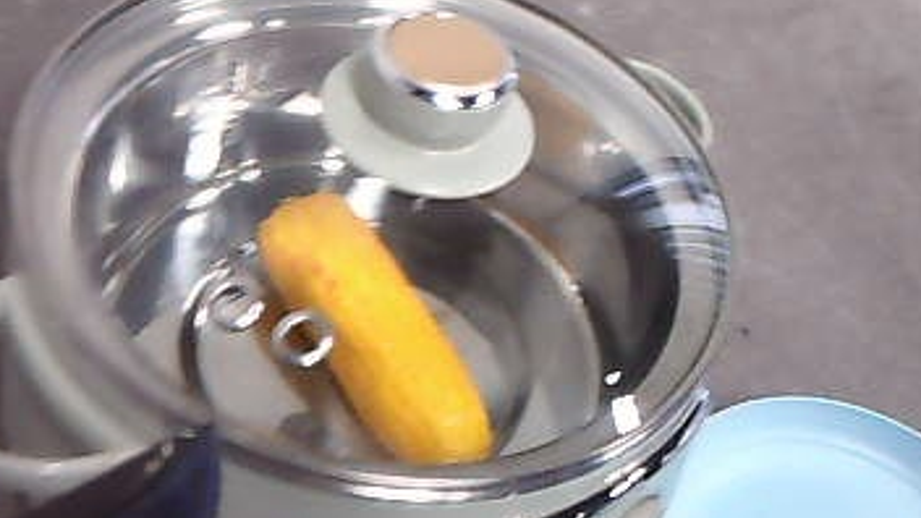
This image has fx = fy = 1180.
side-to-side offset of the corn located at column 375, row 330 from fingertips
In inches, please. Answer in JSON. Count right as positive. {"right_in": -3.5}
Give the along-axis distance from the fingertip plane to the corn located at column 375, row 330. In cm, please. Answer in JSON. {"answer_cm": 26.8}
